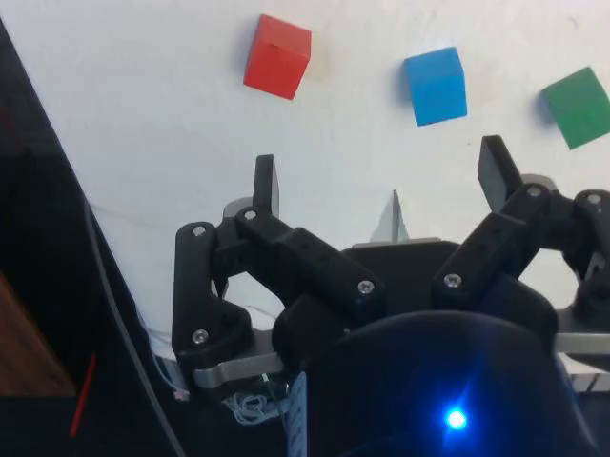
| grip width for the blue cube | 48 mm |
